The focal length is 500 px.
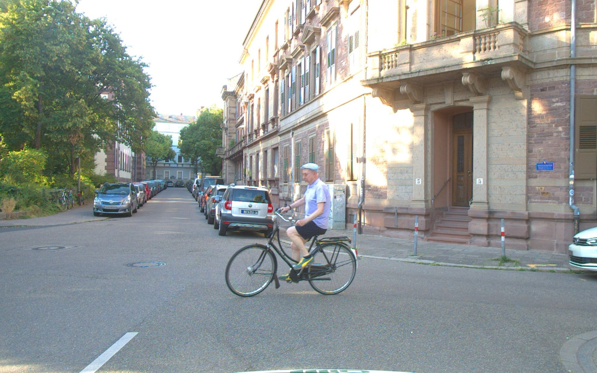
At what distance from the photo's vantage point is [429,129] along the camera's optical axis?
15445mm

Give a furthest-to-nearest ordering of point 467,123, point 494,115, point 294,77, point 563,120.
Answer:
point 294,77 > point 467,123 > point 494,115 > point 563,120

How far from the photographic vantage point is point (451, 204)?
1638 cm

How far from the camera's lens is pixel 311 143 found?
23898mm

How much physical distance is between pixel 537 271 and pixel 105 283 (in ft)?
27.5

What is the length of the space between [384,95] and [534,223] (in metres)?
5.70

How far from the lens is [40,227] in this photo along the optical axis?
17806mm

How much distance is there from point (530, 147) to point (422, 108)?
339 cm

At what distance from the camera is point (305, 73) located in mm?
25490

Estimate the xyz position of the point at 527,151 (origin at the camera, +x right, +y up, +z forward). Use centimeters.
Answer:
(597, 81, 1339)

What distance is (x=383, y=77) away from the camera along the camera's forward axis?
49.6 ft

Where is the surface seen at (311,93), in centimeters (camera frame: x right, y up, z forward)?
(41, 417, 2445)

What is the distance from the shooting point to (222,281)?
7723mm

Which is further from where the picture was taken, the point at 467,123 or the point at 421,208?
the point at 467,123

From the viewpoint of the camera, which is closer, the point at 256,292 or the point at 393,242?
the point at 256,292

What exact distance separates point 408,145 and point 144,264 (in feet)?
30.9

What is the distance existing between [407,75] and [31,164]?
21299 millimetres

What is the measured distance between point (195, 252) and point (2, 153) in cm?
1934

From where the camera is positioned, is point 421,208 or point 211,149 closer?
point 421,208

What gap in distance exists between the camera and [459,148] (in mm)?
16412

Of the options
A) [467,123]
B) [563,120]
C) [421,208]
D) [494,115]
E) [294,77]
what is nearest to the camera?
[563,120]

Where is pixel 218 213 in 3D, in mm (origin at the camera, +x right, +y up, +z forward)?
(-3140, -1052, 18611)

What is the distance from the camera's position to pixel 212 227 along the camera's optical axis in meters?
19.4
